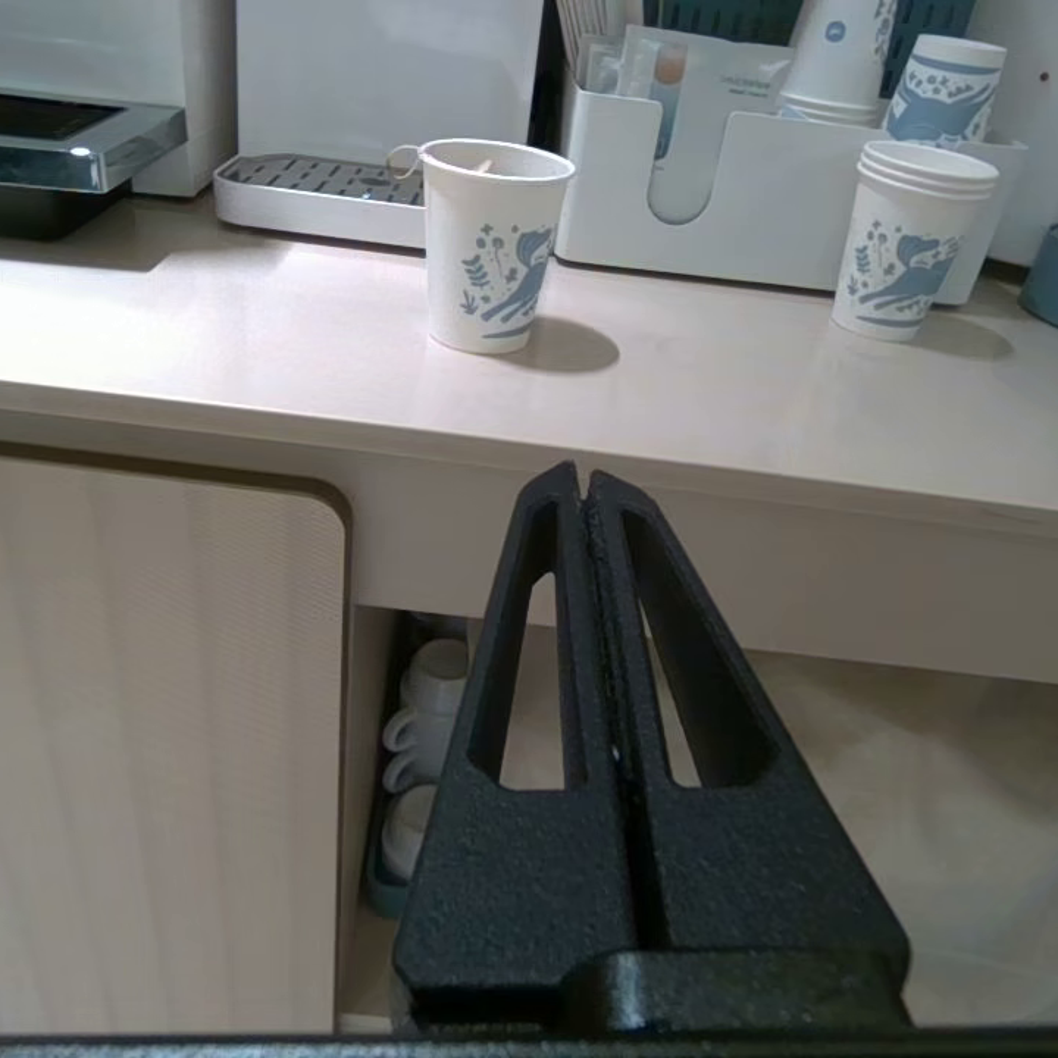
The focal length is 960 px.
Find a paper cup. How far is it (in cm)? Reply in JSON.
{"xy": [490, 181], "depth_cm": 42.7}
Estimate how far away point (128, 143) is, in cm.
52.9
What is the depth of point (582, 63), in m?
0.574
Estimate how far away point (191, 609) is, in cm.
46.0
